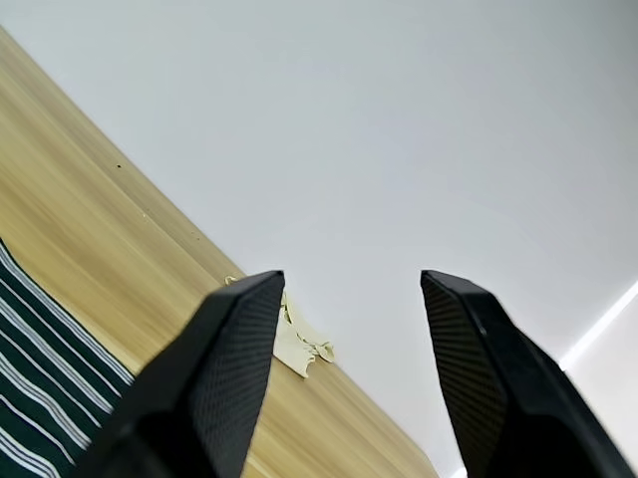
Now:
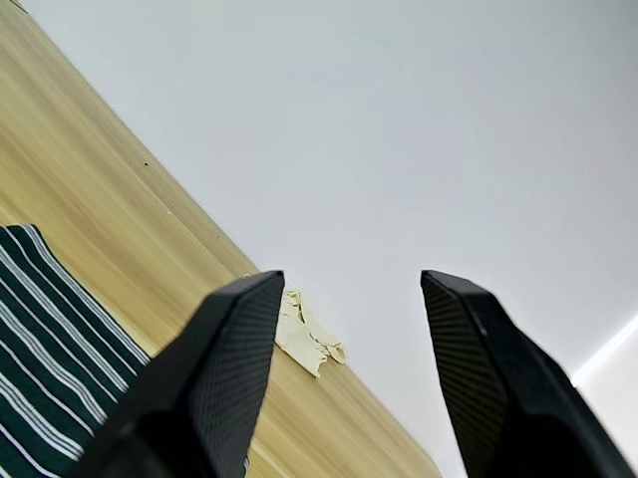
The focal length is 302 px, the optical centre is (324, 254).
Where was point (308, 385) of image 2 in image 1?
[296, 386]
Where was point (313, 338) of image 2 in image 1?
[300, 338]
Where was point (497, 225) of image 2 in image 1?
[479, 218]
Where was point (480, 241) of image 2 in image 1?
[463, 234]
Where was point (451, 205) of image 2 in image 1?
[433, 200]
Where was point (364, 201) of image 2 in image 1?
[347, 199]
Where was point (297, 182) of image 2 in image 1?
[278, 182]
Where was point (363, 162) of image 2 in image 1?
[344, 159]
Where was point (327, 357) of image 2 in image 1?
[315, 356]
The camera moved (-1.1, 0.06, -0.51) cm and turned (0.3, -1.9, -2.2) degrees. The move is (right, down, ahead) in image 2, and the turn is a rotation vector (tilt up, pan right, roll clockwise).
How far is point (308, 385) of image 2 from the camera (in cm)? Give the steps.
In image 1: (296, 386)
Lens distortion: small
Without the rotation = (296, 386) rotated by (-0.3, 1.9, 2.2) degrees = (301, 387)
Parallax in x = 301 - 308 = -7 px, too small to triangulate
Depth ≈ 52.9 cm
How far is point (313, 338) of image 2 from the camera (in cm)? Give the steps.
In image 1: (300, 338)
Lens distortion: small
Without the rotation = (300, 338) rotated by (-0.3, 1.9, 2.2) degrees = (307, 339)
Parallax in x = 307 - 313 = -6 px, too small to triangulate
Depth ≈ 63.1 cm
